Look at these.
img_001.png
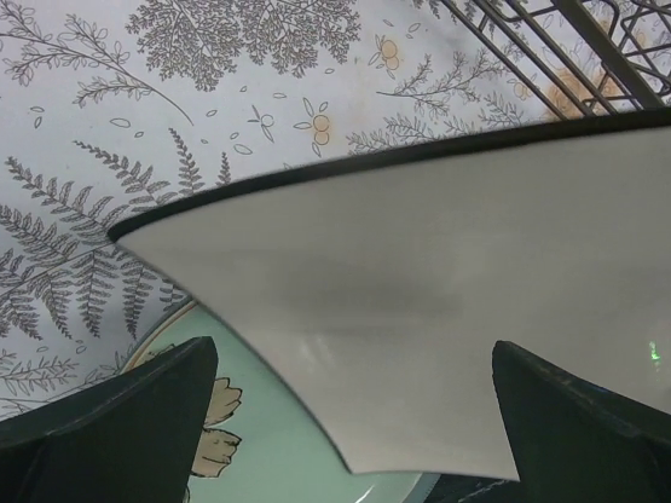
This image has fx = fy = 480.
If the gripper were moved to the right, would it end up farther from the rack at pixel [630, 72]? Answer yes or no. no
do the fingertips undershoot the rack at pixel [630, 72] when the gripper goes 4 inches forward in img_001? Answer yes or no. yes
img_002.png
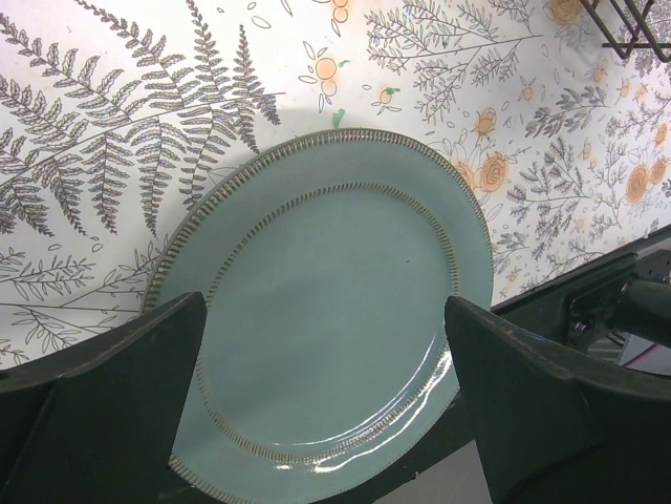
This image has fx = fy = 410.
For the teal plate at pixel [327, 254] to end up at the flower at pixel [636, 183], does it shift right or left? right
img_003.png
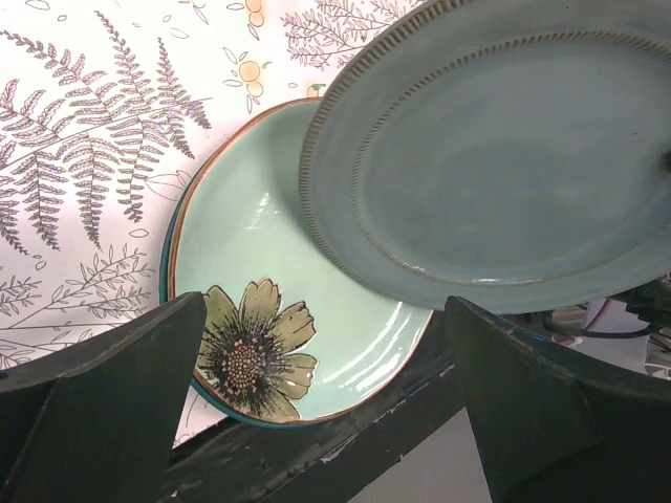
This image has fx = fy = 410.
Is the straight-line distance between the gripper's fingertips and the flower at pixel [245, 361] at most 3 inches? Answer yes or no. no
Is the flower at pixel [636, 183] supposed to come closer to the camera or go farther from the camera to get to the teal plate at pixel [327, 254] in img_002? closer
